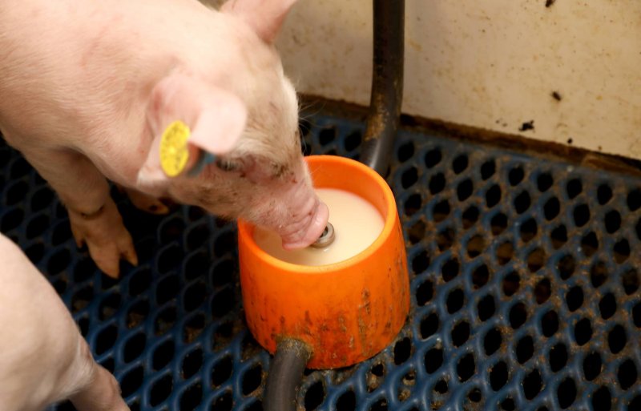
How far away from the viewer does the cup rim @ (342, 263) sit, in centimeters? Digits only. 129
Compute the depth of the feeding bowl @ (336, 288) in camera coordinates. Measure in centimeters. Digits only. 130
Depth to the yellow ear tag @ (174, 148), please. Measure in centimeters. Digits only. 109
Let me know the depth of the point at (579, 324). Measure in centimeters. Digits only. 140
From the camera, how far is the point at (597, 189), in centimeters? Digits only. 149
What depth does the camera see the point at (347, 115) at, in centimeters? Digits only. 162
